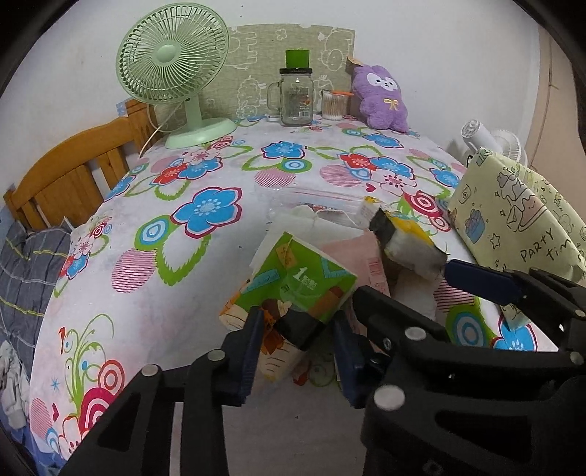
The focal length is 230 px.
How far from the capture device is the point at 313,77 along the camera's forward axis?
0.465m

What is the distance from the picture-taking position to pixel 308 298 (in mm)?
113

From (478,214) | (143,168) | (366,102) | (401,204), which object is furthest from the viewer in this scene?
(366,102)

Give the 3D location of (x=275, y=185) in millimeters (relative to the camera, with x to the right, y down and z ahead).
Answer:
(-24, -85, 260)

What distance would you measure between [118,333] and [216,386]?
0.133 metres

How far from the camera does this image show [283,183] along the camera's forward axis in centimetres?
26.3

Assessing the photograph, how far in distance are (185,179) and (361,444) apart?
35.2 cm

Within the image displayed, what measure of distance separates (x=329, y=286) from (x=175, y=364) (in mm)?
112

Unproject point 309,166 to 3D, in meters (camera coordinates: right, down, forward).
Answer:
(0.020, -0.125, 0.297)

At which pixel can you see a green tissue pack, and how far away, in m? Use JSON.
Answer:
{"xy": [293, 282], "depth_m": 0.120}

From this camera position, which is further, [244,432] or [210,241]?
[210,241]

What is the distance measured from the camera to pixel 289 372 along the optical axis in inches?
4.45

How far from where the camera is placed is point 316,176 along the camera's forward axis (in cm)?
27.4

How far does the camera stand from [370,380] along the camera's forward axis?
6.7 cm

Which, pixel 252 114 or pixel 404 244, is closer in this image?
pixel 404 244

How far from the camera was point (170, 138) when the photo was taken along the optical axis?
397mm

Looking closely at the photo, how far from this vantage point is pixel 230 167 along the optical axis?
303mm

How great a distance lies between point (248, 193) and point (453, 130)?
0.855 metres
